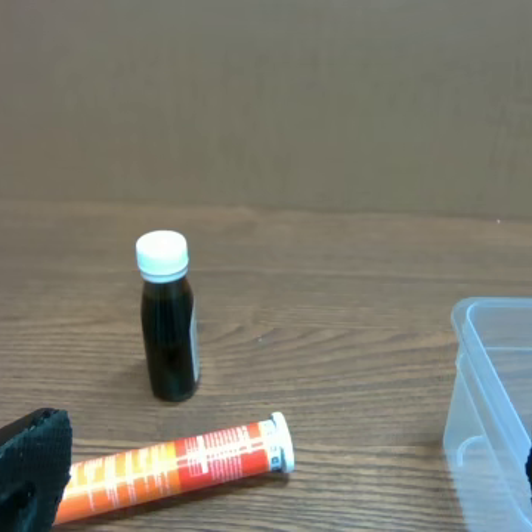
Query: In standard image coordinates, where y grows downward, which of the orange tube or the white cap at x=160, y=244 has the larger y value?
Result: the orange tube
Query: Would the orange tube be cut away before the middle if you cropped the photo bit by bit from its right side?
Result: no
